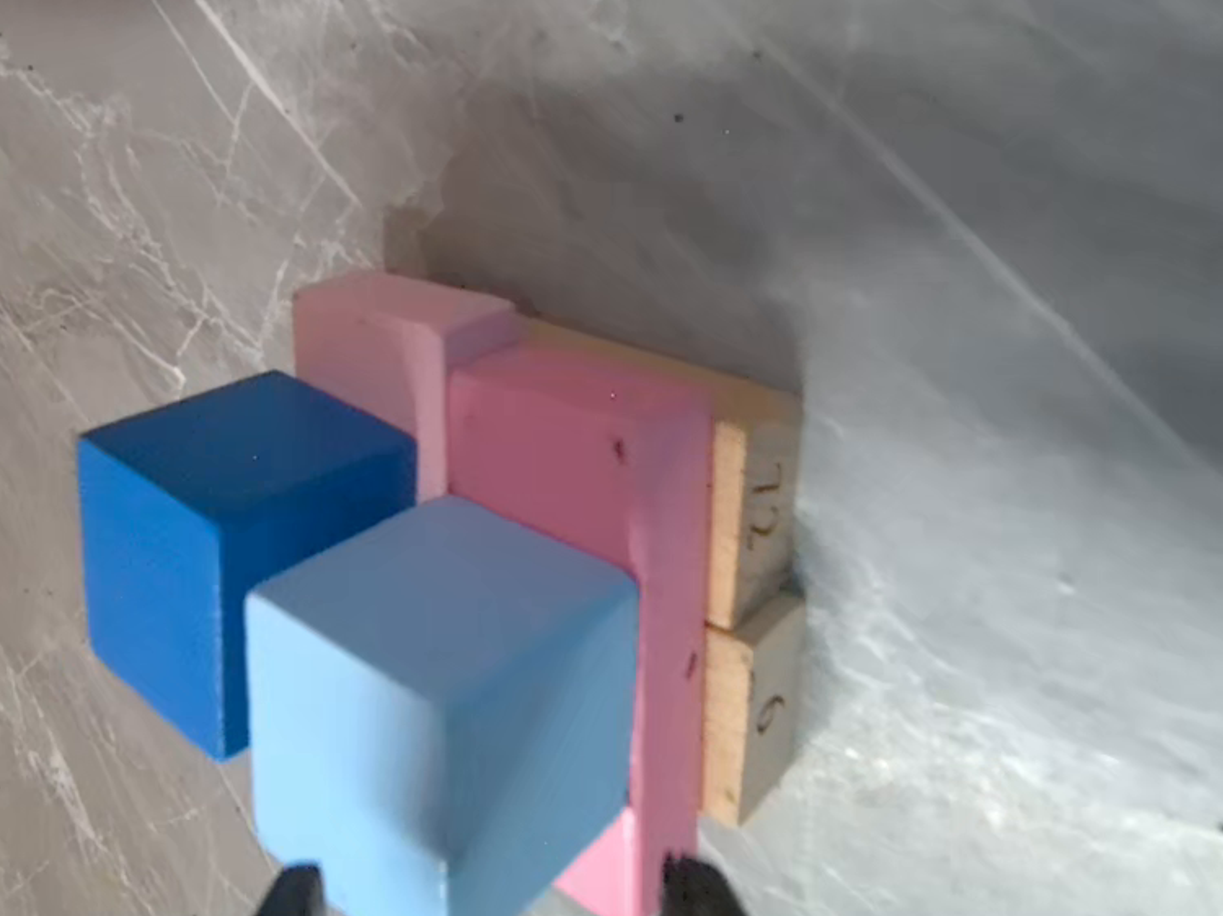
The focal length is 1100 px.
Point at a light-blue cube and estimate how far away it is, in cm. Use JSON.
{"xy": [439, 701], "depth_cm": 9.9}
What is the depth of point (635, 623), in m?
0.12
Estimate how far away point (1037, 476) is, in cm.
11.8
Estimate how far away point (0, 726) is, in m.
0.34
